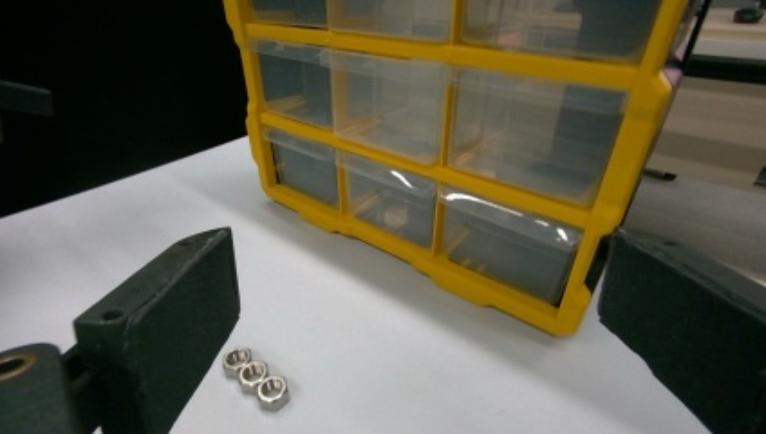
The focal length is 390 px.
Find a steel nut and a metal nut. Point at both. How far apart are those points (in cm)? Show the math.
Steel nut: at (271, 387), depth ≈ 28.5 cm
Metal nut: at (253, 373), depth ≈ 29.8 cm
Offset across the image ≈ 1.8 cm
Depth offset = 29.8 - 28.5 = 1.3 cm
Distance = sqrt(offset across the image^2 + depth offset^2) = sqrt(1.8^2 + 1.3^2) = 2.2 cm
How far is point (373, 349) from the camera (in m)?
0.315
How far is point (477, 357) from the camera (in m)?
0.308
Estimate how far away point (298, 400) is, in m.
0.278
